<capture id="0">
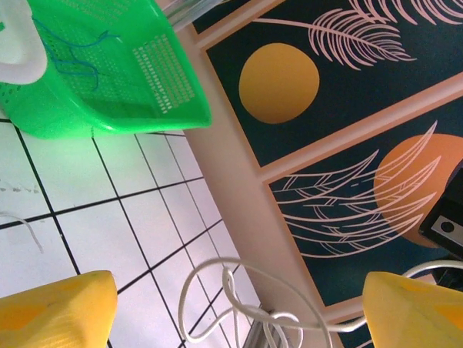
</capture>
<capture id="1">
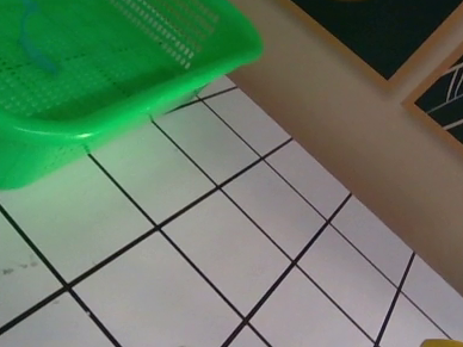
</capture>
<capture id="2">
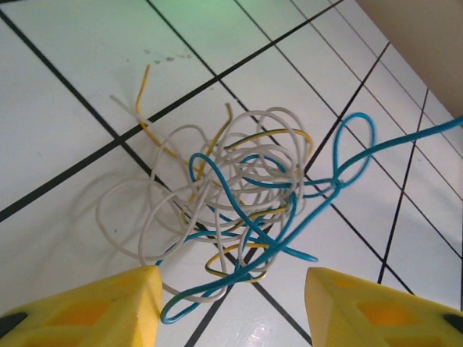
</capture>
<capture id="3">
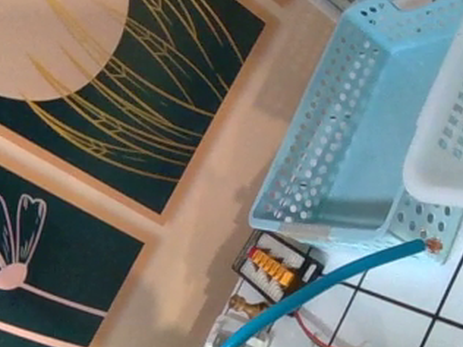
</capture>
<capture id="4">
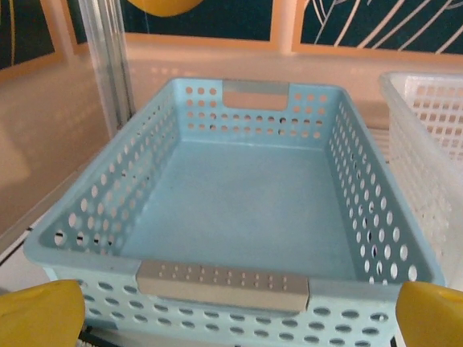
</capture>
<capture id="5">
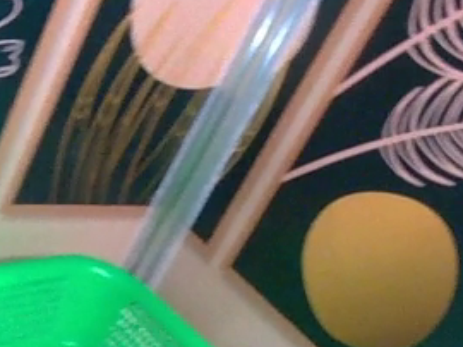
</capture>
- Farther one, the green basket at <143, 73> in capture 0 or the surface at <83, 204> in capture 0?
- the green basket at <143, 73> in capture 0
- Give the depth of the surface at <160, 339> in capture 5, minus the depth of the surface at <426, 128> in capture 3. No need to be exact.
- 24 cm
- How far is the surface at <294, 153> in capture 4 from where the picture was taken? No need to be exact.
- 39 cm
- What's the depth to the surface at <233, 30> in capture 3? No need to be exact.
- 81 cm
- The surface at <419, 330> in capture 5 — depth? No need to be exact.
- 70 cm
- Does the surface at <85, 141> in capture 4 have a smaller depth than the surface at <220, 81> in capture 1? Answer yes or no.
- yes
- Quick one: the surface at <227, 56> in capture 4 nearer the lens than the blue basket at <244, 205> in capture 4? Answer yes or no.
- no
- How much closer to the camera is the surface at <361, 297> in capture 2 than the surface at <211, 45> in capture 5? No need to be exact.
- 69 cm
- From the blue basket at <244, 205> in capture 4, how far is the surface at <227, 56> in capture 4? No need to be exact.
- 25 cm
